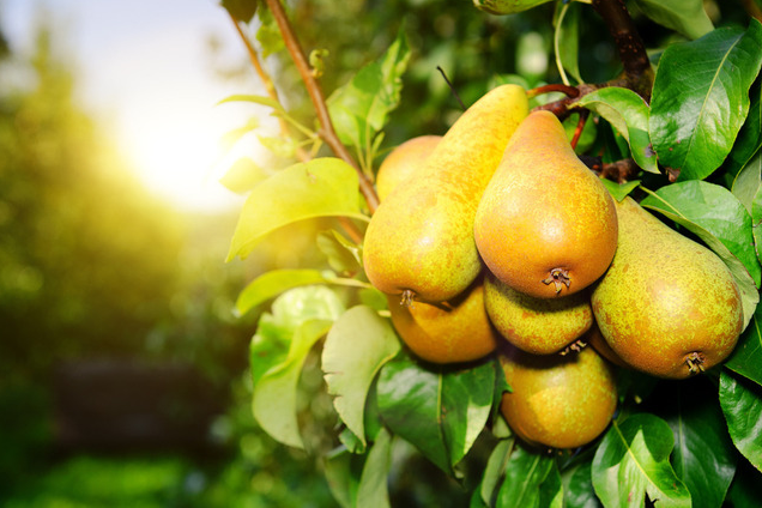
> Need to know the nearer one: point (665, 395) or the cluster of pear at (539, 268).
The cluster of pear at (539, 268)
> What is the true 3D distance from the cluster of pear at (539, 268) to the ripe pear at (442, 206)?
~5.3 centimetres
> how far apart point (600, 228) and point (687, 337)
~5.6 centimetres
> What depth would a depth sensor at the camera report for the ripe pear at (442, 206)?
~31.7 centimetres
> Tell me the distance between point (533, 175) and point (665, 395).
~15.0 centimetres
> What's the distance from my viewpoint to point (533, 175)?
~29.6 centimetres
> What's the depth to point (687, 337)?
~28.9 centimetres
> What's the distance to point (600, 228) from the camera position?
~29.4 centimetres
